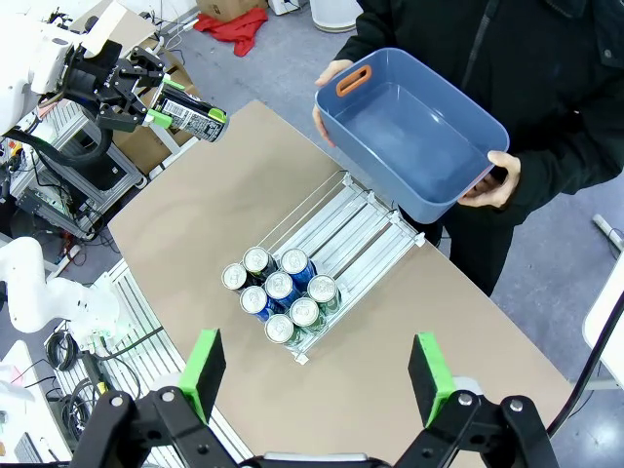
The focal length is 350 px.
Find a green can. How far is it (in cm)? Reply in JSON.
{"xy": [324, 290], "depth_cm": 61.4}
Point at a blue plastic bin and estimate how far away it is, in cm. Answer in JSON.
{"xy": [421, 138], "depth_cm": 58.5}
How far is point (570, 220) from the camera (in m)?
1.59
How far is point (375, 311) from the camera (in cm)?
72.1
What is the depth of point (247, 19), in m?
2.49
